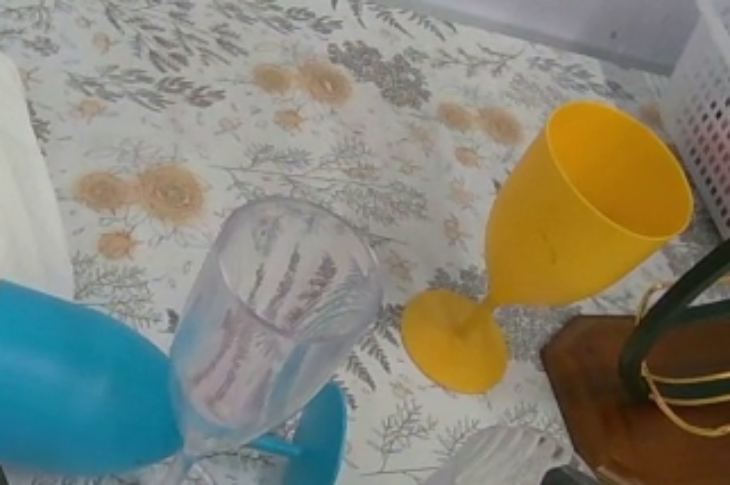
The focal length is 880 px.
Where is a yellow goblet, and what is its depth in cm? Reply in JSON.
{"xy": [601, 168], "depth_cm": 45.9}
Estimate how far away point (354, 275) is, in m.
0.274
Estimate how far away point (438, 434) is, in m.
0.515
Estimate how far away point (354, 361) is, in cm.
52.1
